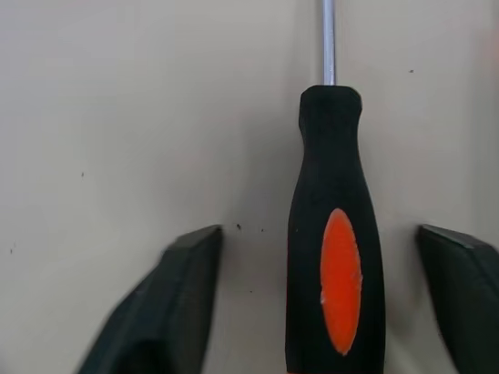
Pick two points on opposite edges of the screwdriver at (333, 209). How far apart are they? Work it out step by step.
Physical size ~ 2.1 cm
Edges: (290, 209), (372, 209)
Size in pixels = 372 - 290 = 82 px
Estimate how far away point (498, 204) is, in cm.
10.3
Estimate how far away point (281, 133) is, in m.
0.110
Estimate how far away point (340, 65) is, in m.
0.115
